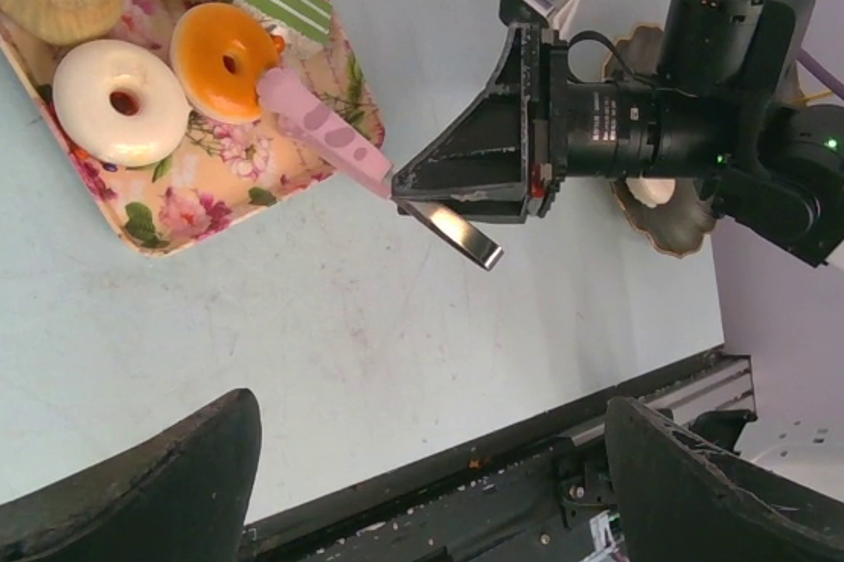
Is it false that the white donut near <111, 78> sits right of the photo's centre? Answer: yes
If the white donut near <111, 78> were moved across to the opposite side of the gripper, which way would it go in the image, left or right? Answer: right
